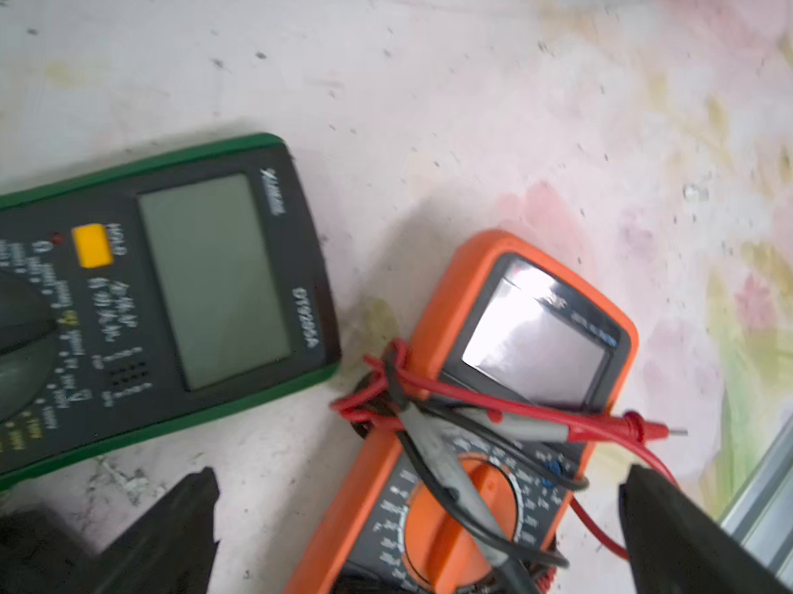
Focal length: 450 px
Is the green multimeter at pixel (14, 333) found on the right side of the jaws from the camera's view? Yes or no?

No.

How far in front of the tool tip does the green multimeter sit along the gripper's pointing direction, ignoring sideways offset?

4.3 cm.

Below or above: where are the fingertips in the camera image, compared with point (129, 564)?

Above.

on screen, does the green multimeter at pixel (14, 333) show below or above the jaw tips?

Above.

